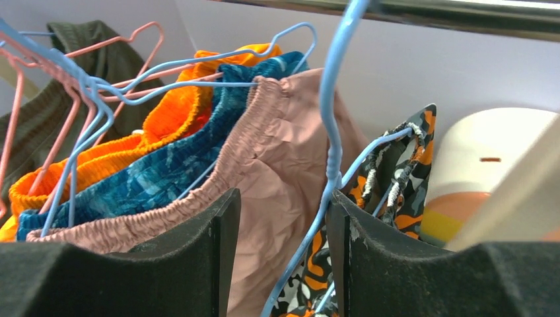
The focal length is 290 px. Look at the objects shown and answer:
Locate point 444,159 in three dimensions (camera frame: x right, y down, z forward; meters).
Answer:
(0.262, -0.006, 0.471)

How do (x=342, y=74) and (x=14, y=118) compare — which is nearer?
(x=14, y=118)

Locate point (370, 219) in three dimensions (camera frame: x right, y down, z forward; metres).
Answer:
(0.029, 0.019, 0.099)

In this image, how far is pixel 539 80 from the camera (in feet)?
1.268

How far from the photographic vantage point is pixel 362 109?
60.7cm

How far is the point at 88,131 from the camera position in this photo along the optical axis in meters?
0.227

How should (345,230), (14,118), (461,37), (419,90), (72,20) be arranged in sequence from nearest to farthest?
(345,230) < (14,118) < (461,37) < (419,90) < (72,20)

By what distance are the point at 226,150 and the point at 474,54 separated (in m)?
0.380

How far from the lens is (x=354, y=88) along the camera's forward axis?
579mm

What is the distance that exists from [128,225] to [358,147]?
0.927ft

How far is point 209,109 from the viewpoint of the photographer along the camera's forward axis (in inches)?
12.13

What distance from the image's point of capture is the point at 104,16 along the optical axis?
0.597m

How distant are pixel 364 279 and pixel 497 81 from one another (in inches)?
18.63

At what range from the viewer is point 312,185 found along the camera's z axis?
35.0cm

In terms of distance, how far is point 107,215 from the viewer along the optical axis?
0.285m

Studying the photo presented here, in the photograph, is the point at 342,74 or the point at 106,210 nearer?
the point at 106,210

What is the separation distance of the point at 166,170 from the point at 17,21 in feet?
1.499
